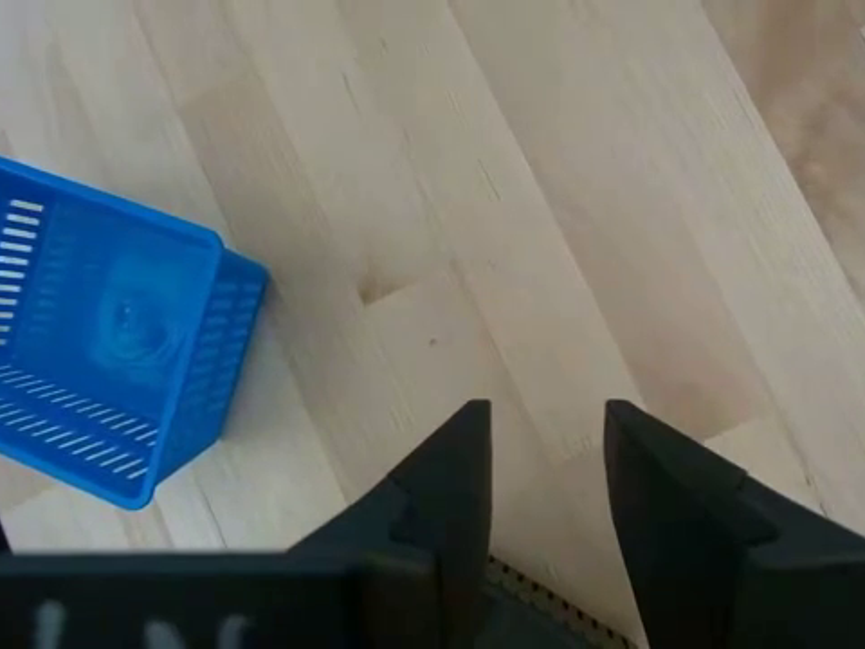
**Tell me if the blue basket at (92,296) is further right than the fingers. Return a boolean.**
false

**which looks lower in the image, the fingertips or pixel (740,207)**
the fingertips

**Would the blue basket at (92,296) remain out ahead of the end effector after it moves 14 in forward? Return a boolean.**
false

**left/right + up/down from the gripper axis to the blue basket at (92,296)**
8.7 in left; 1.3 in down

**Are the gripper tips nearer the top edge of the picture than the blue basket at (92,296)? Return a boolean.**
false

